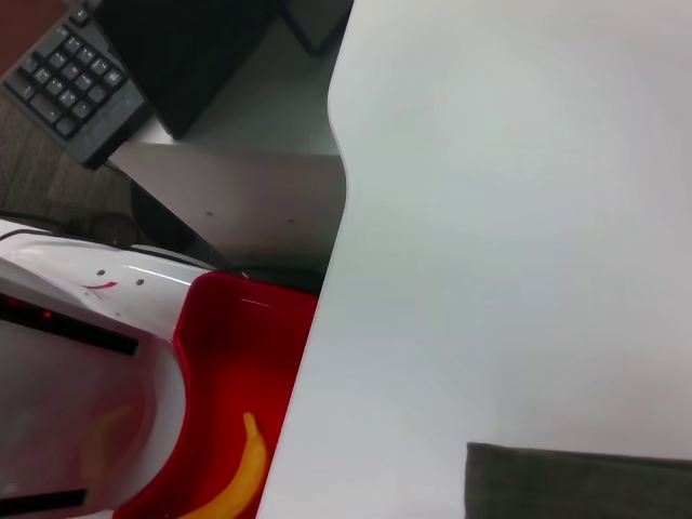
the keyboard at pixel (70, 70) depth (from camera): 0.584 m.
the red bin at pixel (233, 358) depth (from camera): 0.839 m.
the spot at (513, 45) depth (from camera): 0.314 m.
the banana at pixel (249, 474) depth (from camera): 0.775 m.
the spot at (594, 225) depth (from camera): 0.284 m.
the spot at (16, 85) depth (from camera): 0.591 m.
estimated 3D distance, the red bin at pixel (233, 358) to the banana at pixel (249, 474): 0.145 m.
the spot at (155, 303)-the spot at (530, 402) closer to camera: The spot at (530, 402).
